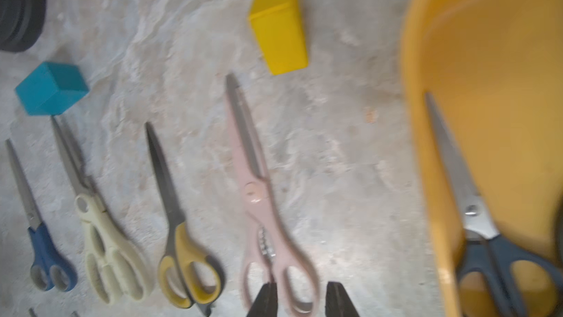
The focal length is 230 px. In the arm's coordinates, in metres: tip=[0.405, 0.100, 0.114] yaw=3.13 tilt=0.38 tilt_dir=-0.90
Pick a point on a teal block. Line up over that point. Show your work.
Teal block: at (54, 86)
Where the gripper would land: (335, 200)
Error right in the picture ≈ -0.252 m
Error up in the picture ≈ 0.087 m
Picture right, in the arm's axes = (cos(yaw), sin(yaw)) = (cos(3.13), sin(3.13)) = (-1.000, 0.012)
Picture up, in the arm's axes = (-sin(yaw), cos(yaw)) = (-0.012, -1.000)
Move = error right × picture right + error up × picture up = -0.252 × (-1.000, 0.012) + 0.087 × (-0.012, -1.000) = (0.251, -0.090) m
Goal = tip + move = (0.405, 0.100) + (0.251, -0.090) = (0.656, 0.010) m
Distance to move = √(0.251² + (-0.090)²) = 0.267 m
Lined up already (within 0.02 m)? 0.267 ≥ 0.02, so no
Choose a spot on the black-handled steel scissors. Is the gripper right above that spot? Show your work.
Black-handled steel scissors: at (492, 253)
Where the gripper would land: (335, 200)
Error right in the picture ≈ 0.108 m
Error up in the picture ≈ -0.021 m
Picture right, in the arm's axes = (cos(yaw), sin(yaw)) = (cos(3.13), sin(3.13)) = (-1.000, 0.012)
Picture up, in the arm's axes = (-sin(yaw), cos(yaw)) = (-0.012, -1.000)
Move = error right × picture right + error up × picture up = 0.108 × (-1.000, 0.012) + (-0.021) × (-0.012, -1.000) = (-0.108, 0.022) m
Goal = tip + move = (0.405, 0.100) + (-0.108, 0.022) = (0.297, 0.122) m
Distance to move = √((-0.108)² + 0.022²) = 0.110 m
Lined up (within 0.02 m)? 0.110 ≥ 0.02, so no
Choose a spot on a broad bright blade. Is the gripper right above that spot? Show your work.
Broad bright blade: at (476, 216)
Where the gripper would land: (335, 200)
Error right in the picture ≈ 0.097 m
Error up in the picture ≈ 0.002 m
Picture right, in the arm's axes = (cos(yaw), sin(yaw)) = (cos(3.13), sin(3.13)) = (-1.000, 0.012)
Picture up, in the arm's axes = (-sin(yaw), cos(yaw)) = (-0.012, -1.000)
Move = error right × picture right + error up × picture up = 0.097 × (-1.000, 0.012) + 0.002 × (-0.012, -1.000) = (-0.097, -0.001) m
Goal = tip + move = (0.405, 0.100) + (-0.097, -0.001) = (0.308, 0.099) m
Distance to move = √((-0.097)² + (-0.001)²) = 0.097 m
Lined up (within 0.02 m)? 0.097 ≥ 0.02, so no
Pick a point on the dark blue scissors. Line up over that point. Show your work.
Dark blue scissors: at (52, 272)
Where the gripper would land: (335, 200)
Error right in the picture ≈ -0.354 m
Error up in the picture ≈ -0.121 m
Picture right, in the arm's axes = (cos(yaw), sin(yaw)) = (cos(3.13), sin(3.13)) = (-1.000, 0.012)
Picture up, in the arm's axes = (-sin(yaw), cos(yaw)) = (-0.012, -1.000)
Move = error right × picture right + error up × picture up = -0.354 × (-1.000, 0.012) + (-0.121) × (-0.012, -1.000) = (0.355, 0.117) m
Goal = tip + move = (0.405, 0.100) + (0.355, 0.117) = (0.760, 0.217) m
Distance to move = √(0.355² + 0.117²) = 0.374 m
Lined up already (within 0.02 m)? 0.374 ≥ 0.02, so no
